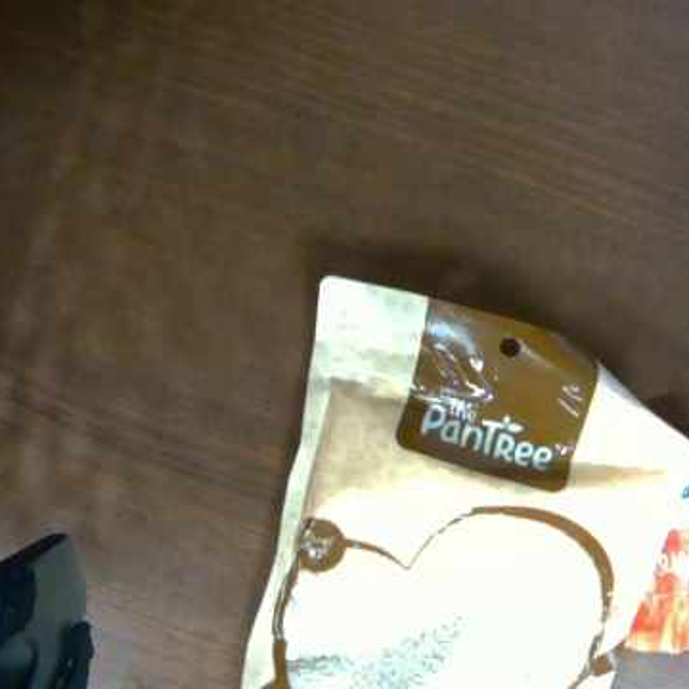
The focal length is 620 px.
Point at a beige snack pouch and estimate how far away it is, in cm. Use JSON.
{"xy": [488, 475], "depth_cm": 24.5}
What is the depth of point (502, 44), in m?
0.276
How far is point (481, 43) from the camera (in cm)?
27.6
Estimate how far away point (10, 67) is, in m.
0.281
